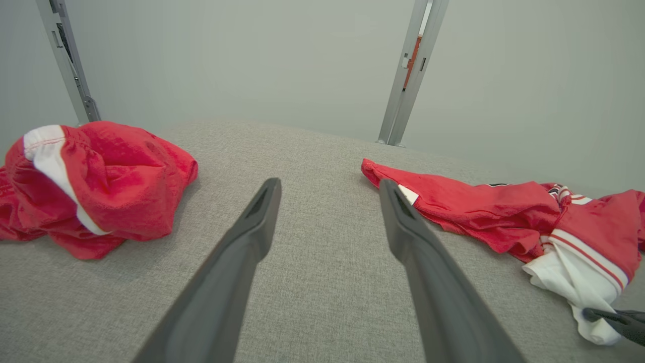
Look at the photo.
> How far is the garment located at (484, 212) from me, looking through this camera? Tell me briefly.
The range from the camera to the garment located at (484, 212) is 256 mm.
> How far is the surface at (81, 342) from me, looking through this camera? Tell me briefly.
The range from the camera to the surface at (81, 342) is 156 mm.
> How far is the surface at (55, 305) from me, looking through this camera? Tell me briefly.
The range from the camera to the surface at (55, 305) is 169 mm.
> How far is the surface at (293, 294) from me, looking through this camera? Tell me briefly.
The range from the camera to the surface at (293, 294) is 199 mm.
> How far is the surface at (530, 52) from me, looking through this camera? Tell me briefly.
The range from the camera to the surface at (530, 52) is 631 mm.
